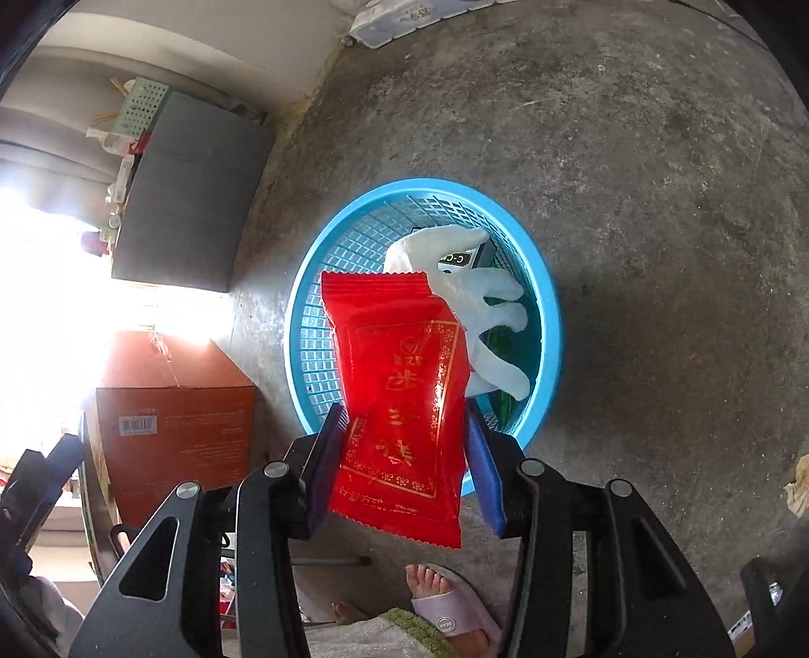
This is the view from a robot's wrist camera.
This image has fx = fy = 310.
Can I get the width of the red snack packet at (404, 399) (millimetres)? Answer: 44 millimetres
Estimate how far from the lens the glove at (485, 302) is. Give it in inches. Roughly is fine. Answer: 9 inches
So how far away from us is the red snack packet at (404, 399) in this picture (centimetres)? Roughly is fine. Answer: 11 centimetres
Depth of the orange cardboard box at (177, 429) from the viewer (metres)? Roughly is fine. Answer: 0.57 metres
